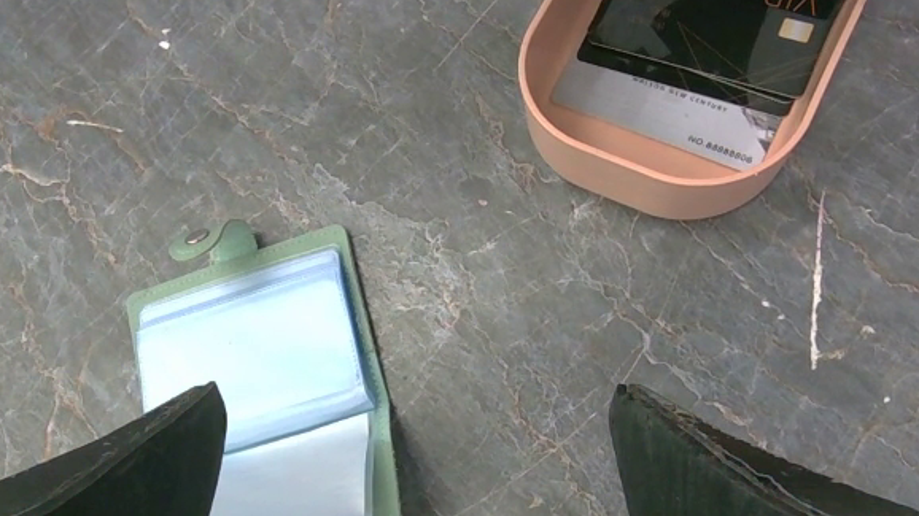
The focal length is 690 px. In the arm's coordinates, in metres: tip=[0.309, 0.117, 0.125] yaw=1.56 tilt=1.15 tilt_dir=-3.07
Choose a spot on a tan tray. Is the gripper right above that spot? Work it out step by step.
Tan tray: at (606, 159)
Going straight down, the gripper lands at: (475, 443)
Gap right in the image ~ 0.053 m
Gap up in the image ~ 0.094 m
Image right, in the arm's axes = (cos(yaw), sin(yaw)) = (cos(1.56), sin(1.56)) = (0.011, 1.000)
Image up, in the arm's axes = (-sin(yaw), cos(yaw)) = (-1.000, 0.011)
Move = gap right * image right + gap up * image up = 0.053 * (0.011, 1.000) + 0.094 * (-1.000, 0.011) = (-0.093, 0.054) m
Target = tip + move = (0.309, 0.117) + (-0.093, 0.054) = (0.216, 0.171) m
Distance to move = sqrt((-0.093)**2 + 0.054**2) = 0.108 m
Lined up (within 0.02 m)? 0.108 >= 0.02, so no
